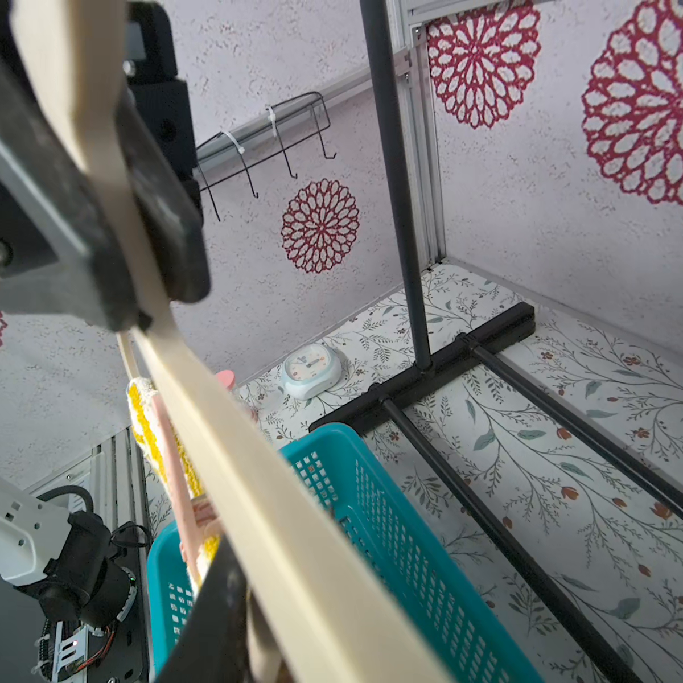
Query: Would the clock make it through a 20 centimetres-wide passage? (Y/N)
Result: Y
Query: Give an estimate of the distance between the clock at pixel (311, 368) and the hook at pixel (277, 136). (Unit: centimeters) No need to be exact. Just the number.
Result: 36
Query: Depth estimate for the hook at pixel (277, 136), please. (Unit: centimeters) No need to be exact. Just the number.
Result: 62
